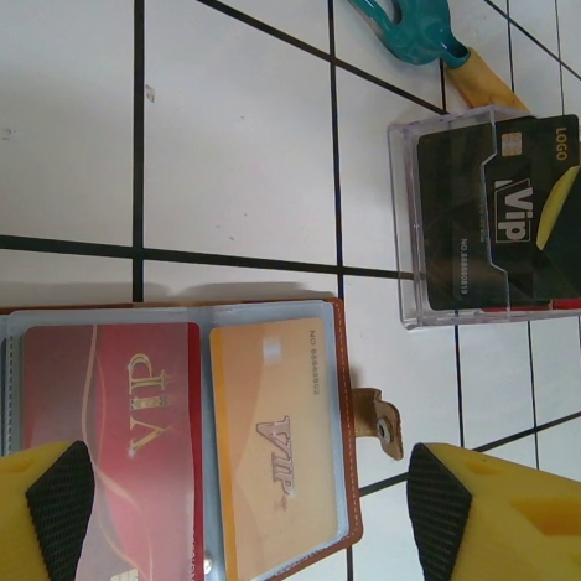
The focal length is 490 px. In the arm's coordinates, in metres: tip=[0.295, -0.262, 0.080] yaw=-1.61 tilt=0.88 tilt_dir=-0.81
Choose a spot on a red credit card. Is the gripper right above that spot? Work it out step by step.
Red credit card: pixel (117, 388)
Spot straight below the gripper: (116, 427)
Offset right in the picture ~ 0.001 m
Offset up in the picture ~ 0.010 m
Picture right, in the arm's axes = (cos(yaw), sin(yaw)) = (cos(-1.61), sin(-1.61)) = (-0.039, -0.999)
Picture up, in the arm's axes = (-sin(yaw), cos(yaw)) = (0.999, -0.039)
Move = offset right * picture right + offset up * picture up = 0.001 * (-0.039, -0.999) + 0.010 * (0.999, -0.039) = (0.010, -0.001) m
Target = tip + move = (0.295, -0.262) + (0.010, -0.001) = (0.305, -0.263) m
Distance to move = sqrt(0.010**2 + (-0.001)**2) = 0.010 m
Lined up (within 0.02 m)? 0.010 < 0.02, so yes
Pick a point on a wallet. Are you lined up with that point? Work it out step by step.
Wallet: pixel (283, 419)
Spot straight below the gripper: (116, 427)
Offset right in the picture ~ 0.064 m
Offset up in the picture ~ -0.003 m
Picture right, in the arm's axes = (cos(yaw), sin(yaw)) = (cos(-1.61), sin(-1.61)) = (-0.039, -0.999)
Picture up, in the arm's axes = (-sin(yaw), cos(yaw)) = (0.999, -0.039)
Move = offset right * picture right + offset up * picture up = 0.064 * (-0.039, -0.999) + (-0.003) * (0.999, -0.039) = (-0.005, -0.064) m
Target = tip + move = (0.295, -0.262) + (-0.005, -0.064) = (0.290, -0.326) m
Distance to move = sqrt((-0.005)**2 + (-0.064)**2) = 0.064 m
Lined up (within 0.02 m)? 0.064 >= 0.02, so no
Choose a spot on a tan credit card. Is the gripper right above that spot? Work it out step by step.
Tan credit card: pixel (271, 385)
Spot straight below the gripper: (116, 427)
Offset right in the picture ~ 0.059 m
Offset up in the picture ~ 0.008 m
Picture right, in the arm's axes = (cos(yaw), sin(yaw)) = (cos(-1.61), sin(-1.61)) = (-0.039, -0.999)
Picture up, in the arm's axes = (-sin(yaw), cos(yaw)) = (0.999, -0.039)
Move = offset right * picture right + offset up * picture up = 0.059 * (-0.039, -0.999) + 0.008 * (0.999, -0.039) = (0.006, -0.059) m
Target = tip + move = (0.295, -0.262) + (0.006, -0.059) = (0.301, -0.321) m
Distance to move = sqrt(0.006**2 + (-0.059)**2) = 0.059 m
Lined up (within 0.02 m)? 0.059 >= 0.02, so no
